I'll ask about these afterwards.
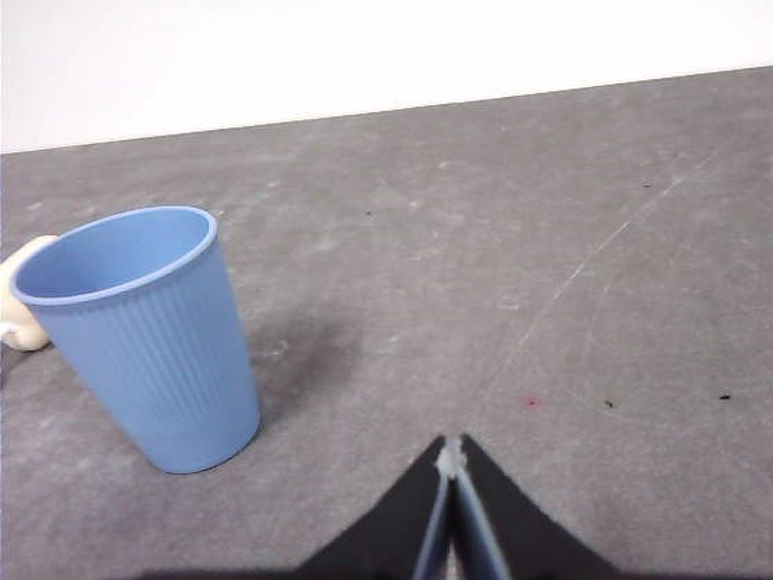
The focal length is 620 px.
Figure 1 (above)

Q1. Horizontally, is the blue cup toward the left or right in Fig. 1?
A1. left

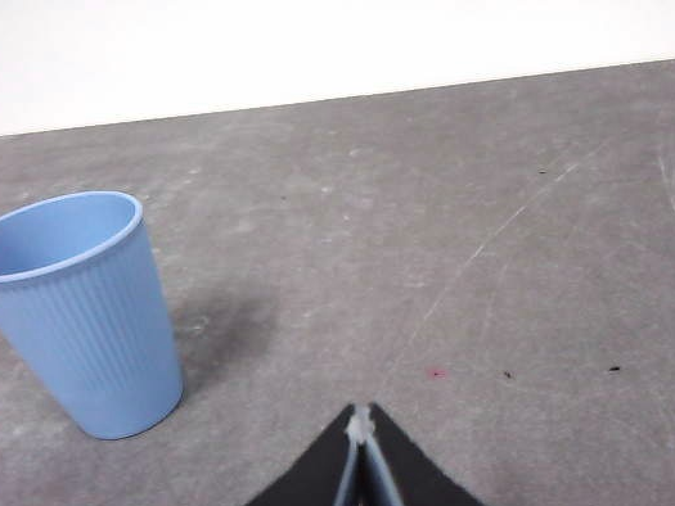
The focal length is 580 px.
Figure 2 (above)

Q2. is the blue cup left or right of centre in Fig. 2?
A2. left

